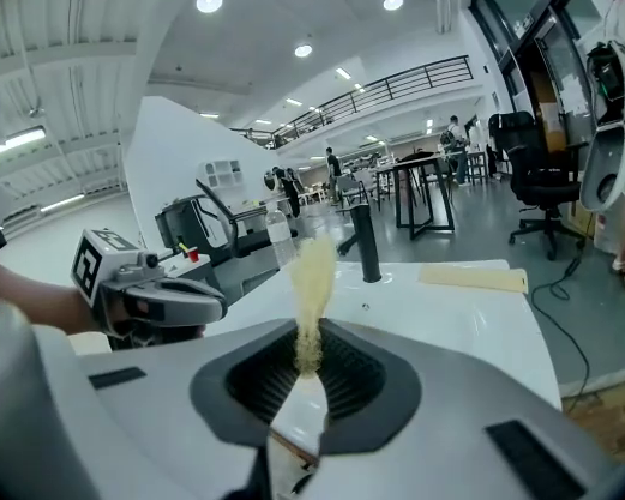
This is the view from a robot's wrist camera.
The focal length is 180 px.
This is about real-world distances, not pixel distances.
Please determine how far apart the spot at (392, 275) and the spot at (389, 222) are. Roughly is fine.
2.3 meters
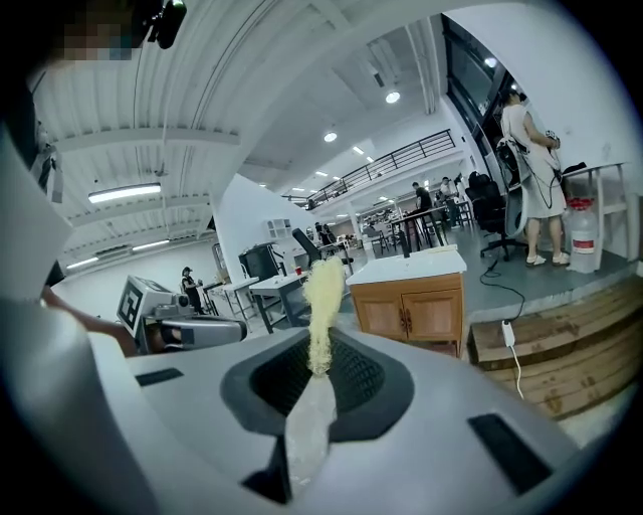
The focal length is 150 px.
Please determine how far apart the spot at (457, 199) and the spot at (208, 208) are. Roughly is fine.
7.4 meters
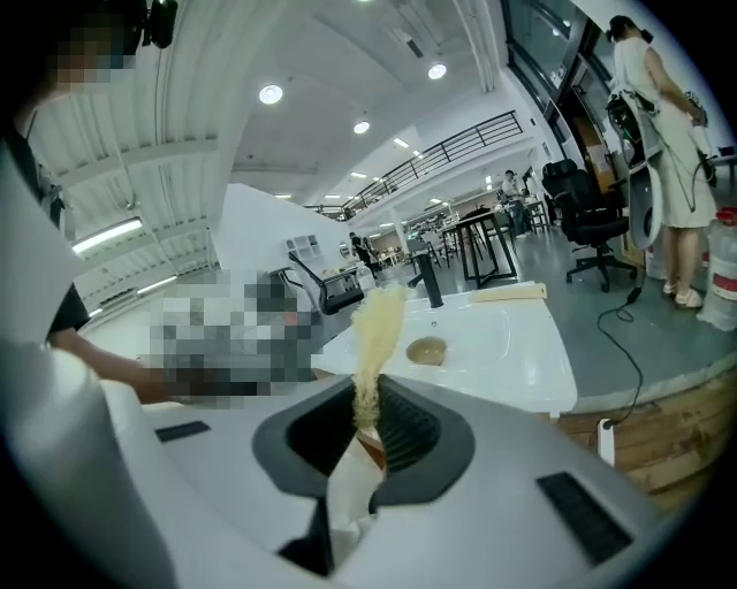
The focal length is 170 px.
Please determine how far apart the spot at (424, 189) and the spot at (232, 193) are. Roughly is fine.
5.5 meters
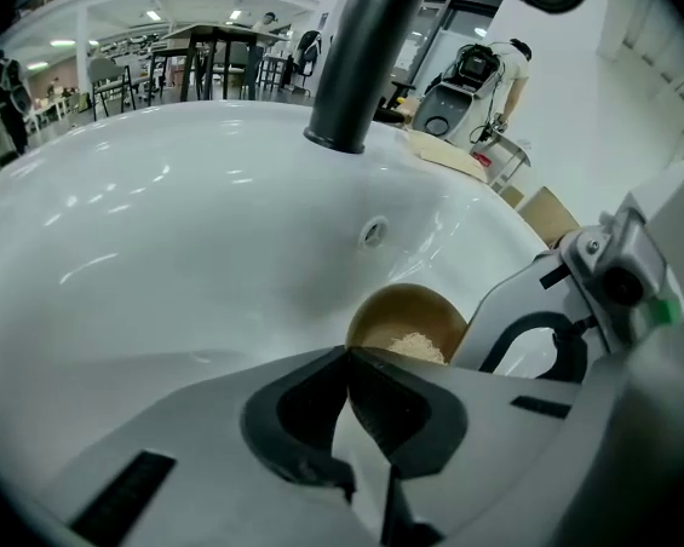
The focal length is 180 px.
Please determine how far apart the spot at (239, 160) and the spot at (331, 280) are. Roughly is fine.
0.1 meters
